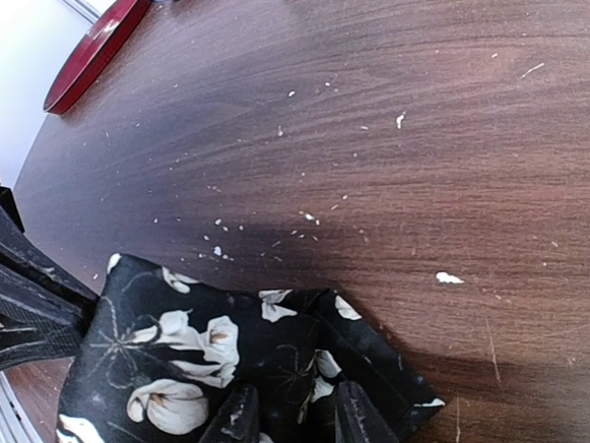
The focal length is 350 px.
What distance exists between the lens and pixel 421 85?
0.136 meters

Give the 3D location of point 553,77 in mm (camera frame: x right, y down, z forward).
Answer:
(105, -57, 104)

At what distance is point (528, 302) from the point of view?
0.289 ft

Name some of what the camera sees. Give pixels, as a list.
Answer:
- tie [180, 353]

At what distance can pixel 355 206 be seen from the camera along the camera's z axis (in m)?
0.133

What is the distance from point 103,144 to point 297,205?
24.9 centimetres

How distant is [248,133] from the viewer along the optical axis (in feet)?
0.599

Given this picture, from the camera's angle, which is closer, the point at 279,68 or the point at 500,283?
the point at 500,283

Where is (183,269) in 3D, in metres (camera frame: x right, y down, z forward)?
(-0.057, 0.025, 0.170)

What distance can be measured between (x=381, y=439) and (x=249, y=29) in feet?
0.854

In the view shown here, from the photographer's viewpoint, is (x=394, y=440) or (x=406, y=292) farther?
(x=406, y=292)

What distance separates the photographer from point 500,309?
0.092 m

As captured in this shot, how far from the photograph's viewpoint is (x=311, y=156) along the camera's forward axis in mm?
154

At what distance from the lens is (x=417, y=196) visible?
0.396ft

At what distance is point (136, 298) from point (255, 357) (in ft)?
0.109

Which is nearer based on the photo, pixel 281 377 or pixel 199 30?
pixel 281 377

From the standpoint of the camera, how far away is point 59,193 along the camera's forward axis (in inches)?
12.80

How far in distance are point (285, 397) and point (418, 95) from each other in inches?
4.98
